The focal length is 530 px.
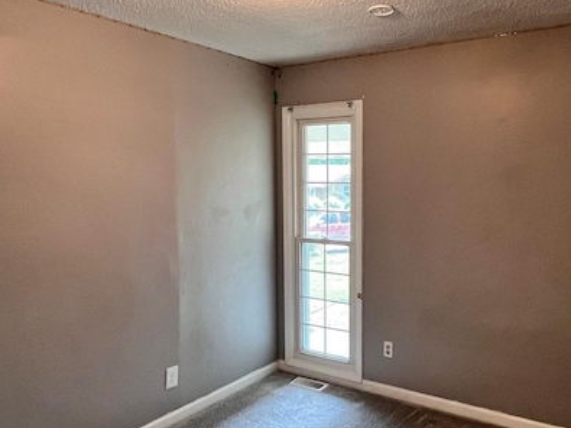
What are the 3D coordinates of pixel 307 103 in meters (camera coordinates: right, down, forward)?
(0.16, -0.80, 3.82)

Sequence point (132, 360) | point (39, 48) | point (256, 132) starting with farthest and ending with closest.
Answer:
point (256, 132) > point (132, 360) > point (39, 48)

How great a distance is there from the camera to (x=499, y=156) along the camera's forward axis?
301 cm

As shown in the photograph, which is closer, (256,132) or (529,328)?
(529,328)

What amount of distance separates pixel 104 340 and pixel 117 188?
82 cm

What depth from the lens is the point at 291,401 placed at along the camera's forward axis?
139 inches

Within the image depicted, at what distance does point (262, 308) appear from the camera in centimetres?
397

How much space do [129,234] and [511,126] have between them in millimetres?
2257

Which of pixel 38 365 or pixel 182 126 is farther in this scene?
pixel 182 126

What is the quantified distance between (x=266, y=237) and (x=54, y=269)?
5.38ft

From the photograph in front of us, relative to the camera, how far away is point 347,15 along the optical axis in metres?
2.67

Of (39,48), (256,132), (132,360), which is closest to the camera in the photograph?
(39,48)

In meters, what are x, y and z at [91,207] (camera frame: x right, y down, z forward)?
(-0.99, -0.03, 2.82)

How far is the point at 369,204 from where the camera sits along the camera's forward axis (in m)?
3.56

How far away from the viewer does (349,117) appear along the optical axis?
143 inches

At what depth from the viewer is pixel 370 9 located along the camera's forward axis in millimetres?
2564

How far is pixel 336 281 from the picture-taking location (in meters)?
3.84

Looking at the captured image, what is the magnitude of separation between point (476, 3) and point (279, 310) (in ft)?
8.45

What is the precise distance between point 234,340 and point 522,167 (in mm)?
2224

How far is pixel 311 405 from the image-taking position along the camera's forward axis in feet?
11.3

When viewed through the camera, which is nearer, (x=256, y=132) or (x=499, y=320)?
(x=499, y=320)

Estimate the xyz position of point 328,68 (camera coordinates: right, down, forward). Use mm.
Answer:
(311, -1017, 3700)

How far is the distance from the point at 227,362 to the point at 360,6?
245 cm
